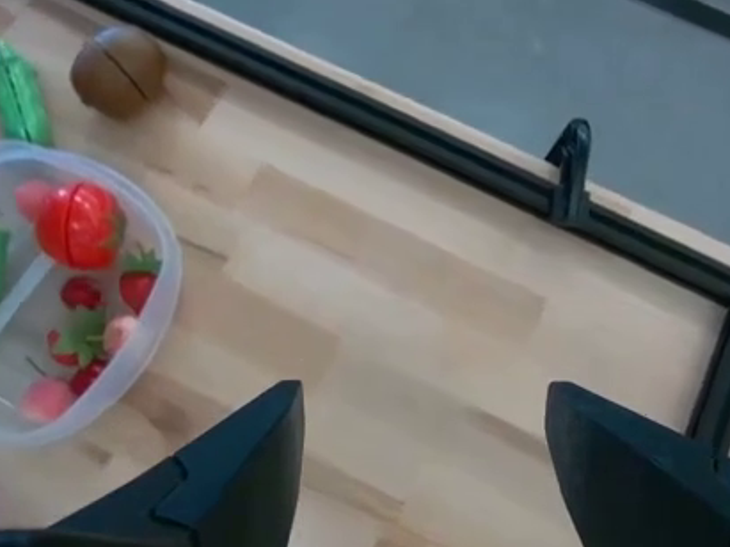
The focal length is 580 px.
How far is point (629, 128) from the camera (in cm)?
134.0
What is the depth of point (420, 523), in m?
0.36
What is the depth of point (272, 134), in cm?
41.7
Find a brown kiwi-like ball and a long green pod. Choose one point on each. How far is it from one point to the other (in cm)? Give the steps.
Brown kiwi-like ball: at (118, 70), depth ≈ 38.1 cm
Long green pod: at (11, 84), depth ≈ 39.4 cm
Gap across the image ≈ 8.0 cm
Depth gap = 39.4 - 38.1 = 1.3 cm
Distance = √(gap across the image² + depth gap²) = √(8.0² + 1.3²) = 8.1 cm
